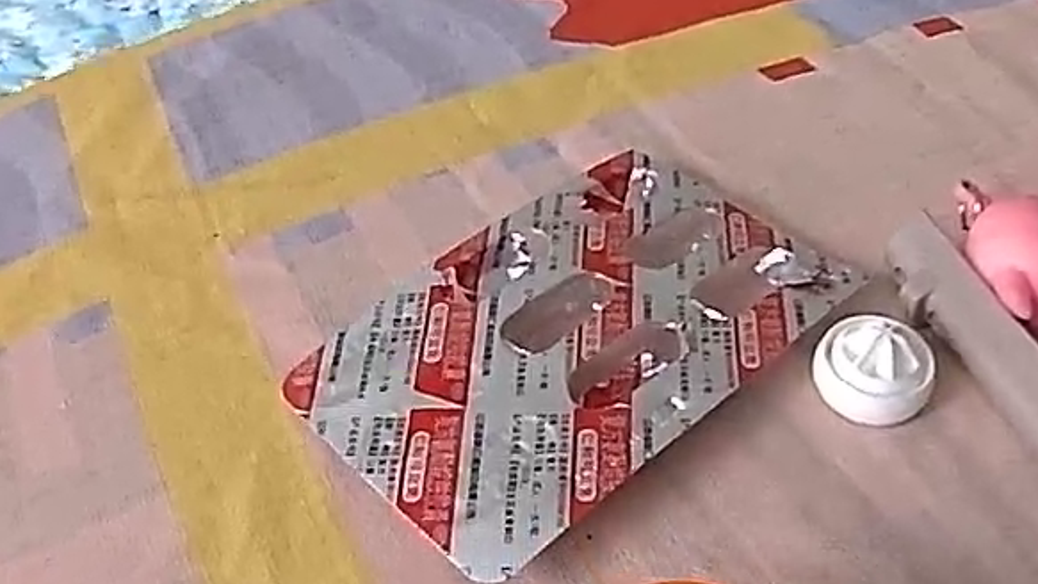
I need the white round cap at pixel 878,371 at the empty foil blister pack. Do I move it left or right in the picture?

left

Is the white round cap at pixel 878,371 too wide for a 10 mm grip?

yes

